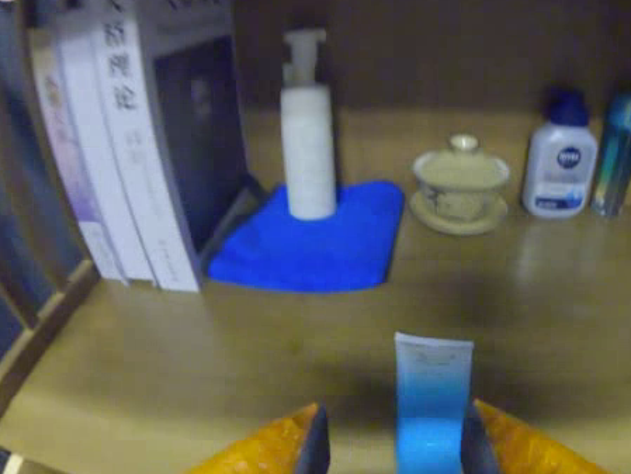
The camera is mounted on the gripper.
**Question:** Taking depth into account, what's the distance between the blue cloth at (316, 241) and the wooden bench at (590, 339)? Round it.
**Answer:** about 0.22 meters

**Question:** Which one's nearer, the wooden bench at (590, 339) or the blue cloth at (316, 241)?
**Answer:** the wooden bench

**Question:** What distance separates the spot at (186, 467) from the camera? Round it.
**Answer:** about 0.20 meters

